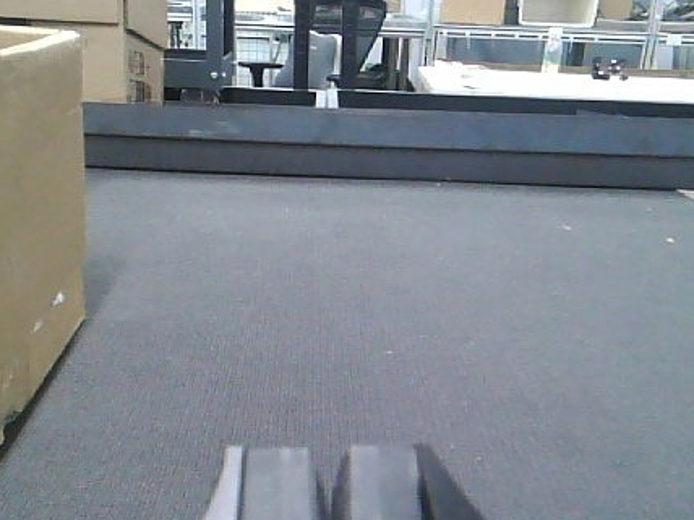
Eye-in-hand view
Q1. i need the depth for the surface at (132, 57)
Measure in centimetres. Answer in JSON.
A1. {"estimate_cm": 97.9}

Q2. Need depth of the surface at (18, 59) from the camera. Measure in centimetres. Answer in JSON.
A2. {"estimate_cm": 38.5}

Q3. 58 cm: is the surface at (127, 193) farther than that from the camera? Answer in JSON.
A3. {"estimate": true}

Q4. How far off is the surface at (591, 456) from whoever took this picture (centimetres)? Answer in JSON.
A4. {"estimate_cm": 42.5}

